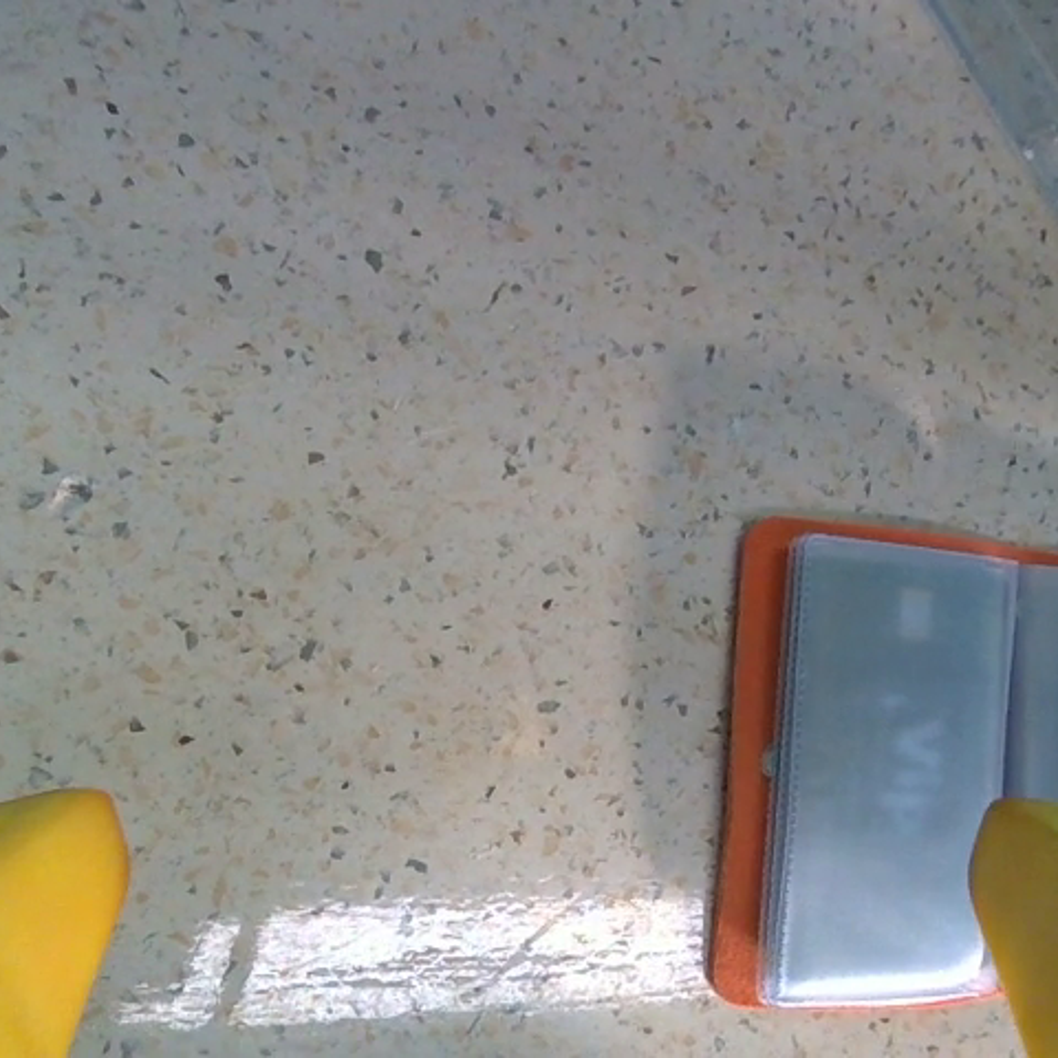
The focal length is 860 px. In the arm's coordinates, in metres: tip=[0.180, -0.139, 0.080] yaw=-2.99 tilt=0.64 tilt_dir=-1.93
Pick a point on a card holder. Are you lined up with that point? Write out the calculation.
Card holder: pixel (889, 761)
Spot straight below the gripper: (414, 739)
Gap right in the image ≈ 0.098 m
Gap up in the image ≈ -0.008 m
Image right, in the arm's axes = (cos(yaw), sin(yaw)) = (cos(-2.99), sin(-2.99)) = (-0.989, -0.151)
Image up, in the arm's axes = (-sin(yaw), cos(yaw)) = (0.151, -0.989)
Move = gap right × image right + gap up × image up = 0.098 × (-0.989, -0.151) + (-0.008) × (0.151, -0.989) = (-0.098, -0.007) m
New position = tip + move = (0.180, -0.139) + (-0.098, -0.007) = (0.082, -0.146) m
Distance to move = √((-0.098)² + (-0.007)²) = 0.098 m
Lined up (within 0.02 m)? 0.098 ≥ 0.02, so no
